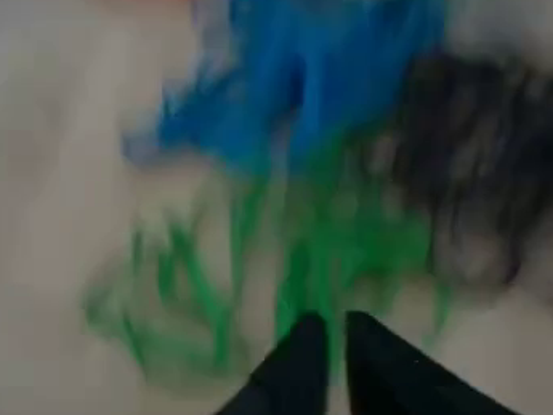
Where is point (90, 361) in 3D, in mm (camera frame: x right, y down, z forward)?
(-69, 57, 191)

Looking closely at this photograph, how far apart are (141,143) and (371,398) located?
0.180m

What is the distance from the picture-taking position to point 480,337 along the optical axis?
0.578ft

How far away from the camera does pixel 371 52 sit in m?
0.221

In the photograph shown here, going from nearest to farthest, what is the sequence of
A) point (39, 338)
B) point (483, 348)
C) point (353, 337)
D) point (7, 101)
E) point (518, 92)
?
point (353, 337), point (483, 348), point (39, 338), point (518, 92), point (7, 101)

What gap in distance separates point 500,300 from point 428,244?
3.3cm

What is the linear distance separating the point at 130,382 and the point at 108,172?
0.094 metres

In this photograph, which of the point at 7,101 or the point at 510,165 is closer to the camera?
the point at 510,165

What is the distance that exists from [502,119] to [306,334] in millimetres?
164

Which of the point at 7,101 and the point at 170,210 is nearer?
the point at 170,210

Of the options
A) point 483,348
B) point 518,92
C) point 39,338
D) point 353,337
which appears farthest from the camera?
point 518,92

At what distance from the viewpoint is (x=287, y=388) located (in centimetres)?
6.9

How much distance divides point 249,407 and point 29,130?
0.226 metres

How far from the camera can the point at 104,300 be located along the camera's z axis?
202mm

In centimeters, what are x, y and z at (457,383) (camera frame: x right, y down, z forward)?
(2.6, 2.5, 7.1)

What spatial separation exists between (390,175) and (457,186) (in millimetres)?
26

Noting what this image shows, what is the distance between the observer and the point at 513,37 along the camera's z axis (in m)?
0.240

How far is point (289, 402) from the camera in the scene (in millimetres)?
65

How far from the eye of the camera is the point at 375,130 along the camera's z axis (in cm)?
21.7

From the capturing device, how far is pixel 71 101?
0.839 feet

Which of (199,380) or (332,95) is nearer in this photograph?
(199,380)

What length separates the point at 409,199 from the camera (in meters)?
0.202

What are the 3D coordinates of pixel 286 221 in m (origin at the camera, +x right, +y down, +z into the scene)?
(0.004, 0.006, 0.206)
